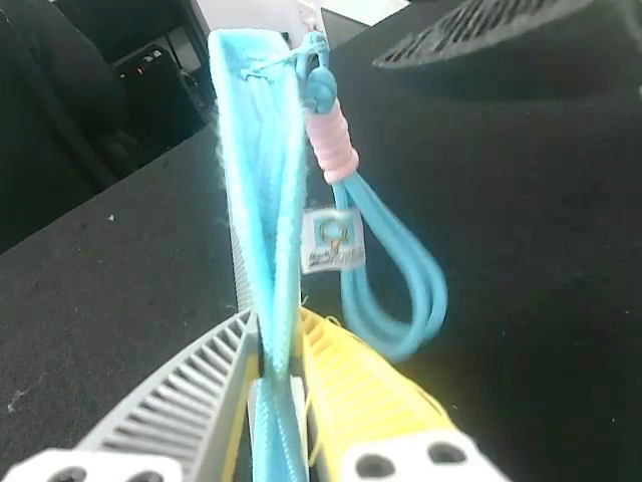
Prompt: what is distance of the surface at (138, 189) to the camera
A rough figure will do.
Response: Its depth is about 19in.

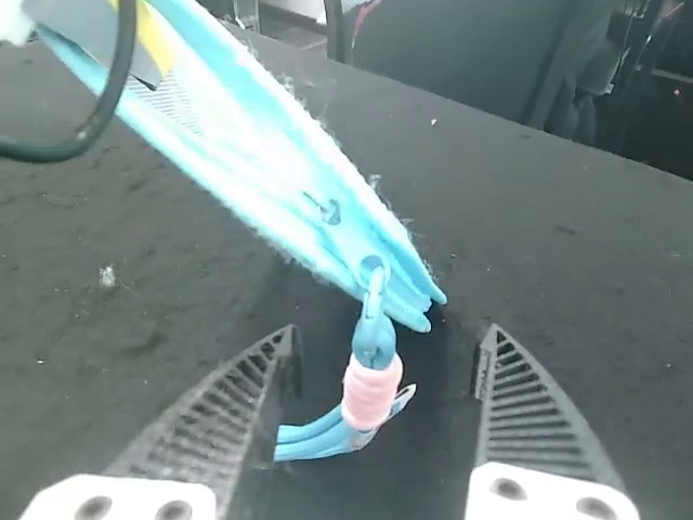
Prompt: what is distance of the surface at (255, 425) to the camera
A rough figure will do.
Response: Its depth is about 4in.

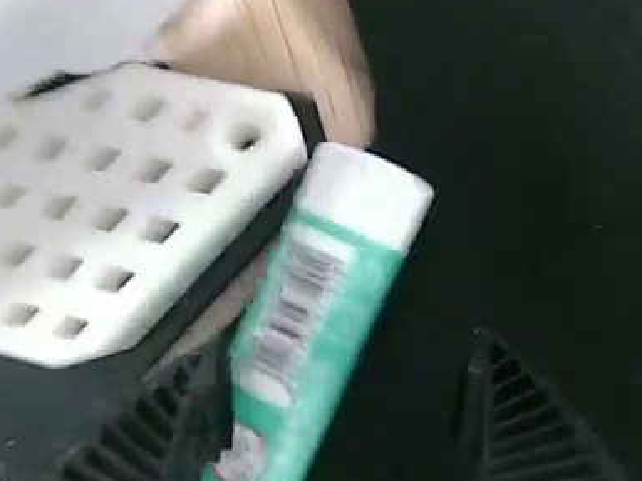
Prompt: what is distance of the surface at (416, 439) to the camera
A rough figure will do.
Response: Its depth is about 6in.

